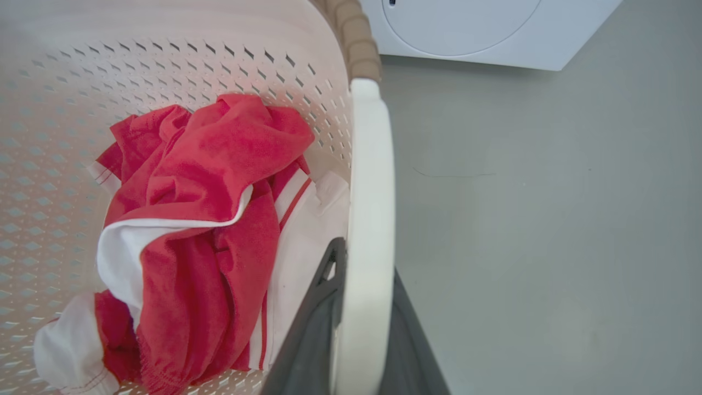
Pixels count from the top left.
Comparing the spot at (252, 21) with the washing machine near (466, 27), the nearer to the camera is the spot at (252, 21).
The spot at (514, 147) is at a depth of 24 cm.
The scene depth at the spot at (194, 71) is 18 cm.
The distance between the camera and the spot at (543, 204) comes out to 23 cm.
